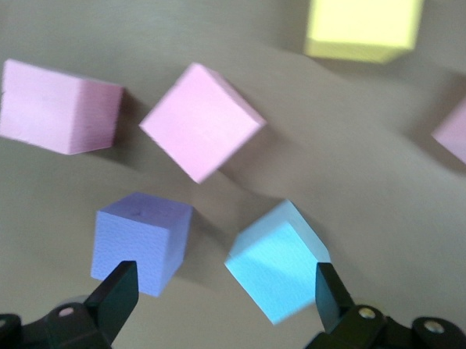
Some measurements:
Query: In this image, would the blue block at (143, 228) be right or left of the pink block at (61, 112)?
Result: right
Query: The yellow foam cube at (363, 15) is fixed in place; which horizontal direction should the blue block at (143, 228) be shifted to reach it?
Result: right
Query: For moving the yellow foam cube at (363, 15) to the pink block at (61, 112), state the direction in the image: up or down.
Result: down
